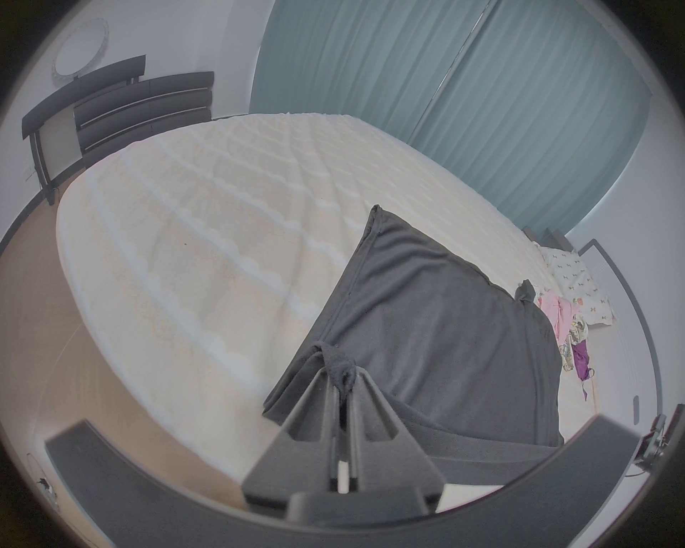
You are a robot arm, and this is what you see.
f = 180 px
point (181, 353) z-depth: 10.8 centimeters.
point (226, 223) camera depth: 18.9 centimeters.
point (462, 254) distance from lens: 34.7 centimeters.
point (387, 126) vs point (394, 322) nearer: Point (394, 322).
camera range to point (461, 179): 123.1 centimeters.
point (387, 126)–point (462, 254) distance: 142.0 centimeters.
point (287, 161) distance from viewpoint: 31.9 centimeters.
